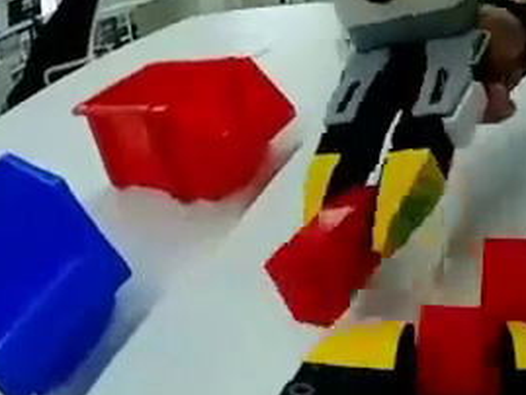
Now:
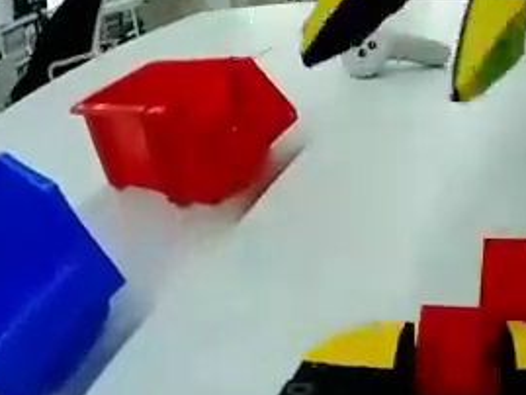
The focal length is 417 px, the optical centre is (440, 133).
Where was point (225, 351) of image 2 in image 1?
[231, 340]
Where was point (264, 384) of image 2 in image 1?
[268, 378]
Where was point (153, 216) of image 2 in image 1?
[156, 213]
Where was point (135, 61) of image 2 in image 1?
[135, 63]
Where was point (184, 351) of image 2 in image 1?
[190, 342]
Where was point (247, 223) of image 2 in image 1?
[248, 219]
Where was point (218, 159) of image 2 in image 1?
[219, 156]
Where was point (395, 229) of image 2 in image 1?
hidden
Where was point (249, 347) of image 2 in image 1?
[254, 336]
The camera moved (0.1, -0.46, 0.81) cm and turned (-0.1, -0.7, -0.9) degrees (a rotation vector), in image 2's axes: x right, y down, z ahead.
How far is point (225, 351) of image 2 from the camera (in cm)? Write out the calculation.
Same point in image 1: (231, 340)
Lens distortion: too large to triangulate
Depth ≈ 16.5 cm
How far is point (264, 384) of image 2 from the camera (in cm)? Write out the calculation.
Same point in image 1: (268, 378)
Lens distortion: too large to triangulate
Depth ≈ 15.1 cm
